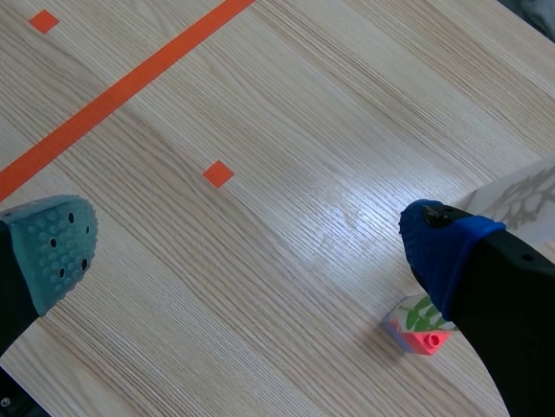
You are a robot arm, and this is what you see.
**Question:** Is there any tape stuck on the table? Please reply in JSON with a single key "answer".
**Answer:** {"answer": "yes"}

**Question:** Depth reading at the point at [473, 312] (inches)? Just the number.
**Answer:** 3.4

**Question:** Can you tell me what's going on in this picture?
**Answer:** Two gripper fingers, one with a teal pad and one wrapped in blue, reach over a light wood-grain surface with orange markings and a few objects near the right side.

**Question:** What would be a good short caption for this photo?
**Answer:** A gripper's view of a wood-grain tabletop.

